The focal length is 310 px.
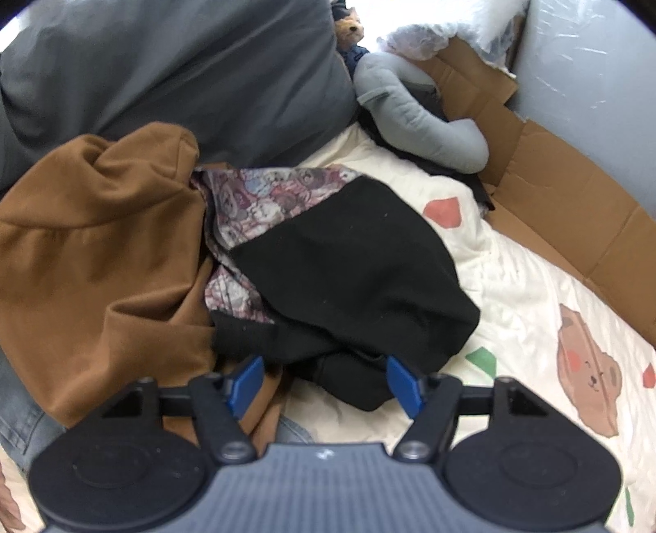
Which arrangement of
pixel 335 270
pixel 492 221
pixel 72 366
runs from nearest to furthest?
pixel 72 366, pixel 335 270, pixel 492 221

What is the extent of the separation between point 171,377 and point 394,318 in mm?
182

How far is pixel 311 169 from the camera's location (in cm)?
32.6

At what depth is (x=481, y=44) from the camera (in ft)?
1.118

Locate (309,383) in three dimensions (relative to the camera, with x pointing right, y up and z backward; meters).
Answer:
(-0.018, -0.094, -0.285)

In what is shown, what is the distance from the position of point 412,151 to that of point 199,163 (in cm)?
31.2

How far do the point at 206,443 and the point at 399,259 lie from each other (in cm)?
25.1

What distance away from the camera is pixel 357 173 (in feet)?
1.110

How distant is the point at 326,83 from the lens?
14.56 inches

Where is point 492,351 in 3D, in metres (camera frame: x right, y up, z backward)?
(0.202, -0.080, -0.333)

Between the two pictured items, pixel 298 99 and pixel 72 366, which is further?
pixel 298 99

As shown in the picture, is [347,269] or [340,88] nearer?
[347,269]

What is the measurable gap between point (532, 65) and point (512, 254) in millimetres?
357

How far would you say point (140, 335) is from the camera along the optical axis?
0.170 metres

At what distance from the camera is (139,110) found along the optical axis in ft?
0.755

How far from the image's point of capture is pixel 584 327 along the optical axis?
0.369 meters

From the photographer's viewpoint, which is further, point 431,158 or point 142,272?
point 431,158

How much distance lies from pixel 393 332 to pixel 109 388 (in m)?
0.218

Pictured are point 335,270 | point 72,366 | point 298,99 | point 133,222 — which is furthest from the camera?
point 298,99

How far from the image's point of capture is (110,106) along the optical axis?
7.73 inches

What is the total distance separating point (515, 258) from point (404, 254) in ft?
0.869

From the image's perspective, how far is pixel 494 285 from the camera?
1.288 feet

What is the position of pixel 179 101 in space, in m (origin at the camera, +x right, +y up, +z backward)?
(-0.161, 0.200, -0.259)
